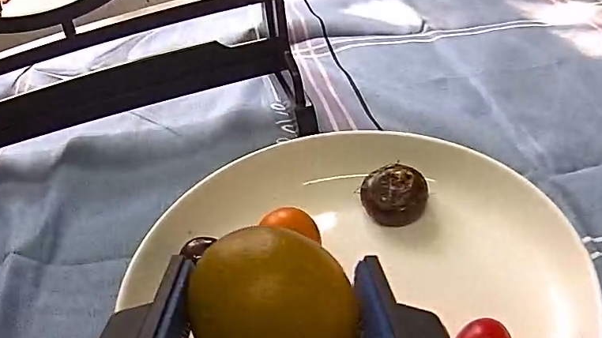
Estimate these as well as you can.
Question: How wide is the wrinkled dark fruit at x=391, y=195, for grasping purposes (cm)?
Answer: 4.3 centimeters.

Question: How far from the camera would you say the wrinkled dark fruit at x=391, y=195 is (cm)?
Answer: 29.0 centimeters.

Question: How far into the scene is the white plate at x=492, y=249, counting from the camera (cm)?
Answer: 26.7 centimeters.

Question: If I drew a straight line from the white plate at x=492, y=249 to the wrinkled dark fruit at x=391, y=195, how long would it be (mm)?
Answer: 72 millimeters.

